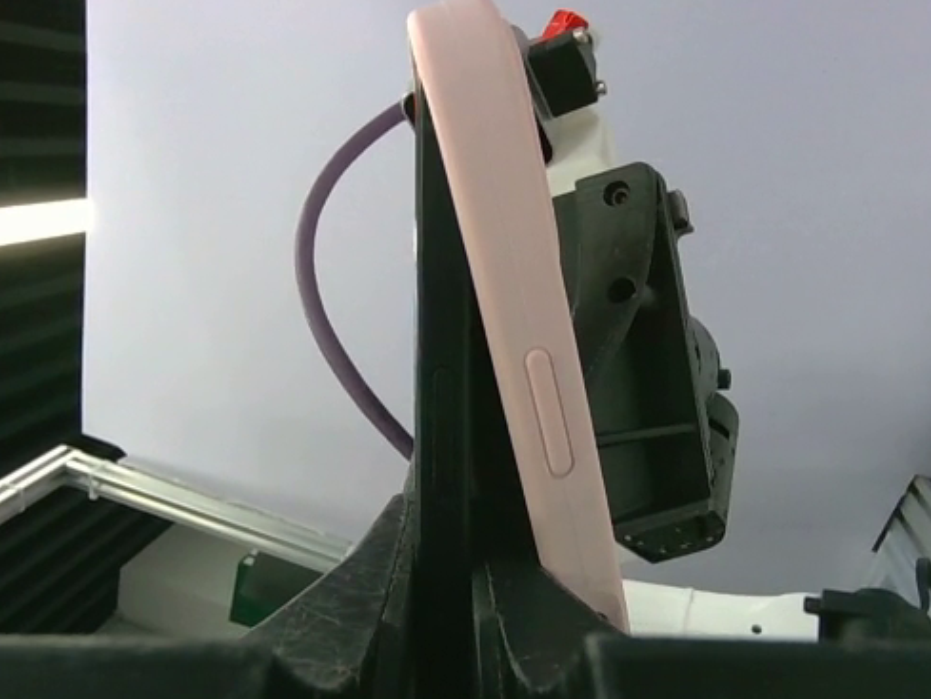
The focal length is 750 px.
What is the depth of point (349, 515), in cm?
88.6
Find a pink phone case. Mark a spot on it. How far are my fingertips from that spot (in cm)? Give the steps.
Where the fingertips would meet: pixel (443, 511), depth ~ 14.9 cm
Pink phone case: pixel (465, 48), depth ~ 10.1 cm
Forward = object depth - fingertip depth = 10.1 - 14.9 = -4.8 cm
Right of the fingertips ~ 0.4 cm
Down from the fingertips ~ -6.9 cm
Straight-line distance = sqrt(forward**2 + right**2 + down**2) = sqrt((-4.8)**2 + 0.4**2 + (-6.9)**2) = 8.4 cm
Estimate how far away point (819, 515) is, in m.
0.764
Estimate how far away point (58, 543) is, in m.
3.405
